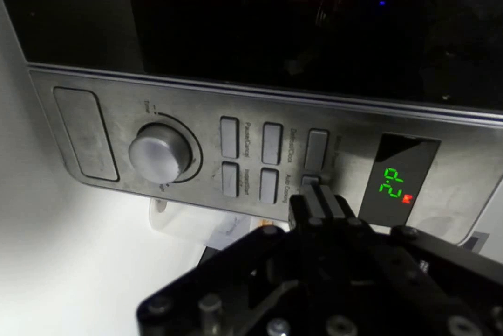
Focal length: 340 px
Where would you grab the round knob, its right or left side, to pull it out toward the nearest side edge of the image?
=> left
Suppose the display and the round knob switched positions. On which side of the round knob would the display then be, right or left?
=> left
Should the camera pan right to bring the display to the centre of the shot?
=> yes
